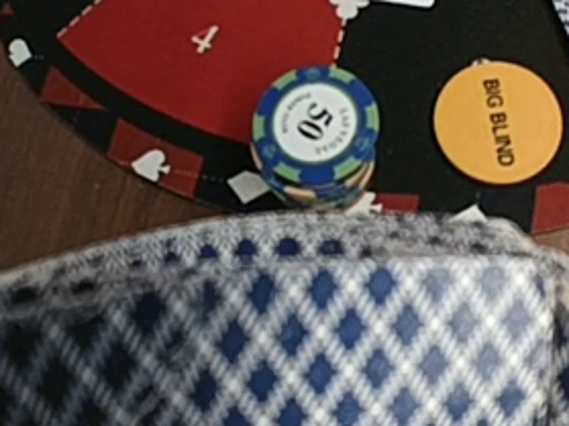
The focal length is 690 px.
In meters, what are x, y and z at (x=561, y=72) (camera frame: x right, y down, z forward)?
(0.107, -0.054, 0.246)

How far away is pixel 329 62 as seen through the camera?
0.27m

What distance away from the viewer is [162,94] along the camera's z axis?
27.6 cm

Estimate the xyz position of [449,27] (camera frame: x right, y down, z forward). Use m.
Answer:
(0.065, -0.073, 0.259)

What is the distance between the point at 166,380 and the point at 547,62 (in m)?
0.24

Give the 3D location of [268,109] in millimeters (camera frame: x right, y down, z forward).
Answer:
(-5, -33, 216)

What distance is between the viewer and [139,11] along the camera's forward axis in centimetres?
28.9

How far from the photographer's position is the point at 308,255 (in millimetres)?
48

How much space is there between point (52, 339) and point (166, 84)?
0.799 feet

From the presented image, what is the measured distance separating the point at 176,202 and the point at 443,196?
10.1 cm

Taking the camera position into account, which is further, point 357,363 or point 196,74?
point 196,74

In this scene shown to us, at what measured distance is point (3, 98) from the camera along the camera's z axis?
0.964 feet

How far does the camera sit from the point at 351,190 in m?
0.23

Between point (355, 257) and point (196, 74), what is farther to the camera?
point (196, 74)

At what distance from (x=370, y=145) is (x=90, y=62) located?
144mm

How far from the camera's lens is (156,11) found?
0.942ft

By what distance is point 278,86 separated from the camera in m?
0.22

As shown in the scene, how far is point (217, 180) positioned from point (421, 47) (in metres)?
0.10

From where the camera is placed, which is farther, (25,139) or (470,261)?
(25,139)

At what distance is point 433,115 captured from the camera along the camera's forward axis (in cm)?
25.1
